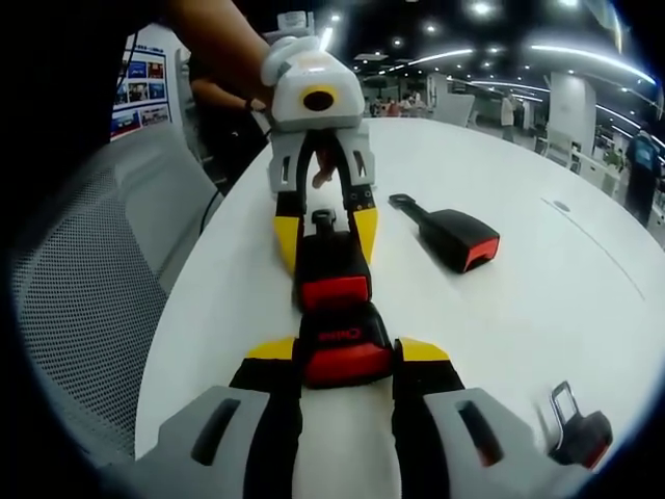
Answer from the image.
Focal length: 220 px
At what distance from the camera does point (394,69) appear?
443.1 cm.
At what distance from the camera does point (295,103) appear?
13.2 cm.
At what distance from the camera does point (288,289) appear?
18.1 cm.
At what distance from the camera does point (186,94) appear?
159.4 cm.
At what distance from the camera does point (289,279) appear?
19.1 cm.
At what distance from the camera does point (390,270) appear?
18.8 cm.
